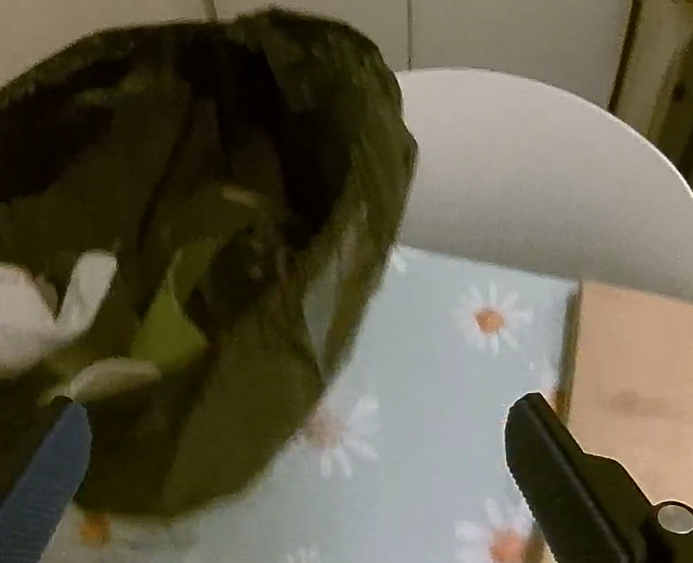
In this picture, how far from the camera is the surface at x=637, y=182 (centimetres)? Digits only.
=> 38.3
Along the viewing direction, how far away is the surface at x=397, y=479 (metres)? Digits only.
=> 0.315
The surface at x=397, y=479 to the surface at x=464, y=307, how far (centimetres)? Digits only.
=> 12.7
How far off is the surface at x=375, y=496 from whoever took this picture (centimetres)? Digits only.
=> 31.0
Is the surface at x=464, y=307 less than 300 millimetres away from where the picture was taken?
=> no
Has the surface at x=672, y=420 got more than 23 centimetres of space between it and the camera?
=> yes
